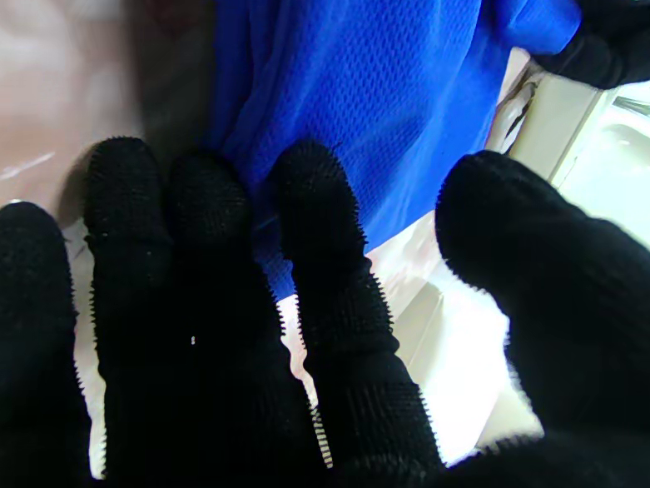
[INFO] distance camera to pixel (528, 231): 2.9 inches
[INFO] pixel (11, 206) camera depth: 3.4 inches
[INFO] more distant: pixel (493, 141) or pixel (560, 41): pixel (493, 141)
[INFO] camera depth of pixel (329, 128): 4.8 inches
[INFO] pixel (306, 76) distance from viewpoint: 4.0 inches
